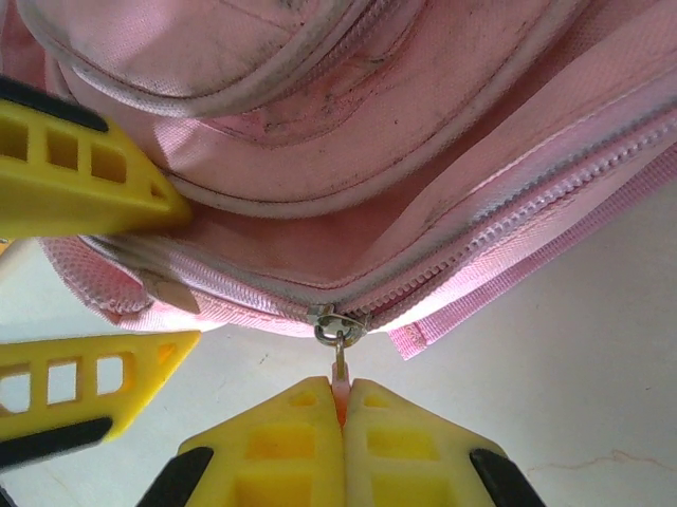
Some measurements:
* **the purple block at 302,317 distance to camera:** Not found
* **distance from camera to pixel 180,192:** 13 cm
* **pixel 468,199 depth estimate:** 9 cm
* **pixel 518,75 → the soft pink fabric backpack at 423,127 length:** 3 cm
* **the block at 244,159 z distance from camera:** Not in the image
